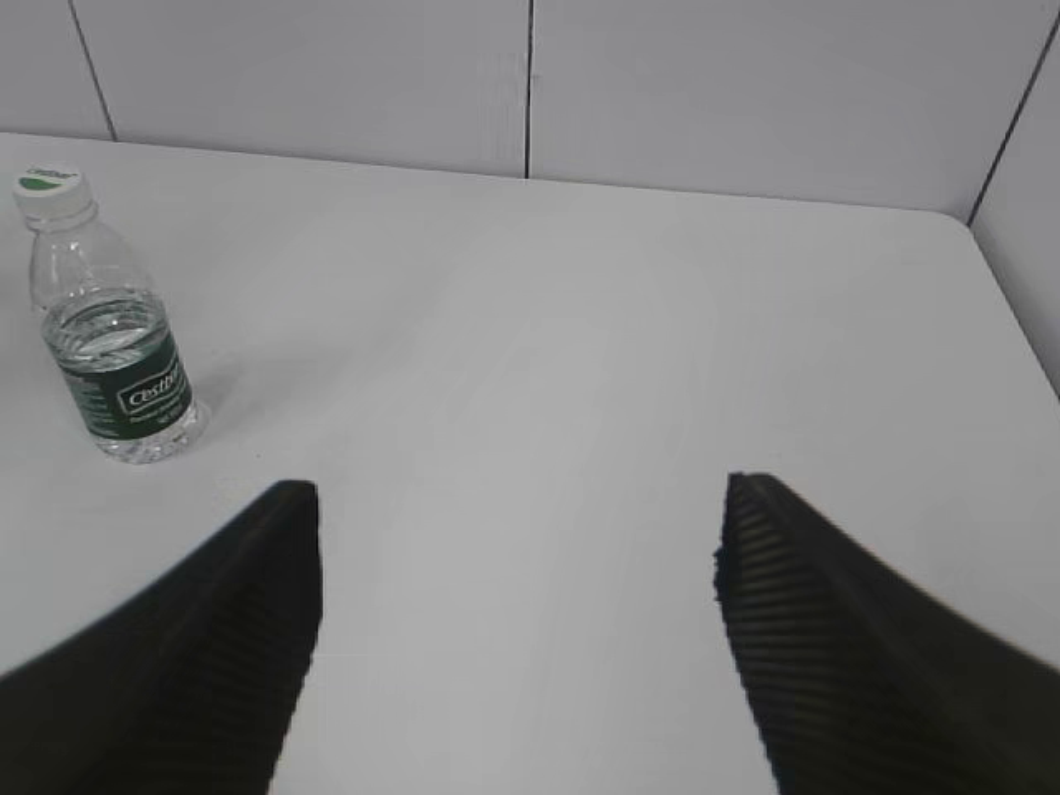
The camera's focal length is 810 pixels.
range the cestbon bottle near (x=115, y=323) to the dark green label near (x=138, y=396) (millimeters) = 45
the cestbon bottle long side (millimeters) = 174
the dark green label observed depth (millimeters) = 445
